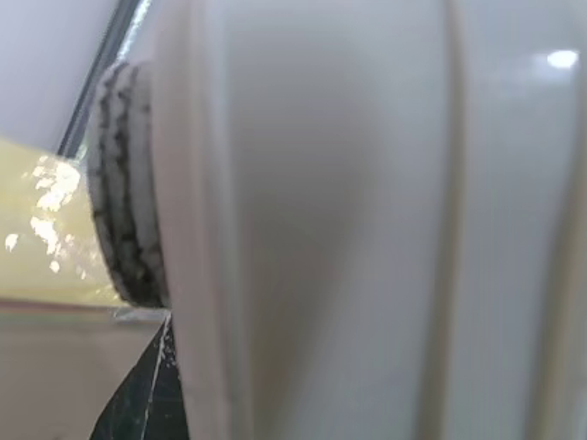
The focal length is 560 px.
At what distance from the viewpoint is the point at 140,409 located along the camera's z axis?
0.07m

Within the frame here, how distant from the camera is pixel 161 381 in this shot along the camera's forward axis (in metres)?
0.07

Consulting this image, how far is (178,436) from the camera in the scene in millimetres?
62

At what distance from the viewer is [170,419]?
0.210ft

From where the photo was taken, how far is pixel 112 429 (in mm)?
65

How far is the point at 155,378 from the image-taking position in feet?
0.23

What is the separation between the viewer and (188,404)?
0.186 feet

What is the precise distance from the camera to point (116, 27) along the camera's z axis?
0.82m
